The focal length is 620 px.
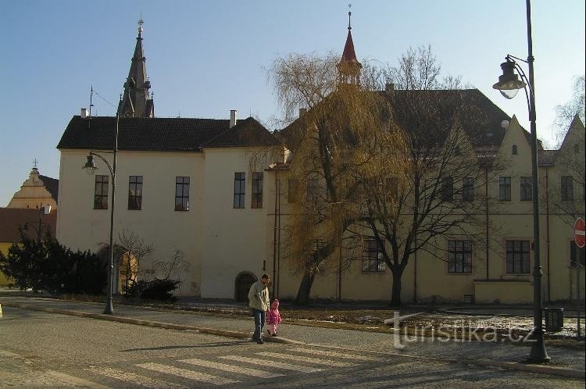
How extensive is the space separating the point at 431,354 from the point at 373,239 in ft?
87.5

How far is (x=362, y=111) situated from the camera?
100ft

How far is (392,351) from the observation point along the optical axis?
1438 centimetres

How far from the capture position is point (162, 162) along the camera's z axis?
48469 millimetres

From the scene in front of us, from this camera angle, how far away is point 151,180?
1892 inches

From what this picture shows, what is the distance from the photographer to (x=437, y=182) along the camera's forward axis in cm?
3712

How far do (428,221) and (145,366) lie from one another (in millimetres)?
31459

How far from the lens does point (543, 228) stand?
40.4m

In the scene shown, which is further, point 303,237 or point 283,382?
point 303,237

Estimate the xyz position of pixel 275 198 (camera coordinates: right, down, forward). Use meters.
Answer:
(-1.25, 0.31, 43.88)

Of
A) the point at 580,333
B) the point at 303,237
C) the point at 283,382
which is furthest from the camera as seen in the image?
the point at 303,237

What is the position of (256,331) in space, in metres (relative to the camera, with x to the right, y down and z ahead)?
(-0.95, 3.59, 16.12)

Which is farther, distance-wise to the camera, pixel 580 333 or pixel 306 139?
pixel 306 139

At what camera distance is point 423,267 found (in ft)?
137

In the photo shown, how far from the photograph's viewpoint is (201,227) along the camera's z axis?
155 ft

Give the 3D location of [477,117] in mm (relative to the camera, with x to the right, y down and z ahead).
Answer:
(11653, -4874, 39031)

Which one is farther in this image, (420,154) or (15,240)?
(15,240)

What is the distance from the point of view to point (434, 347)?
15.1m

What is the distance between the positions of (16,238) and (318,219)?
5606 cm

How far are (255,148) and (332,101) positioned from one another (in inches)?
209

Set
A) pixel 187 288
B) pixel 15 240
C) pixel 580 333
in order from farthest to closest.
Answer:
pixel 15 240, pixel 187 288, pixel 580 333

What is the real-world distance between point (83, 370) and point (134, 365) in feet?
3.24

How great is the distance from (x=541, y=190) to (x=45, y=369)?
1364 inches
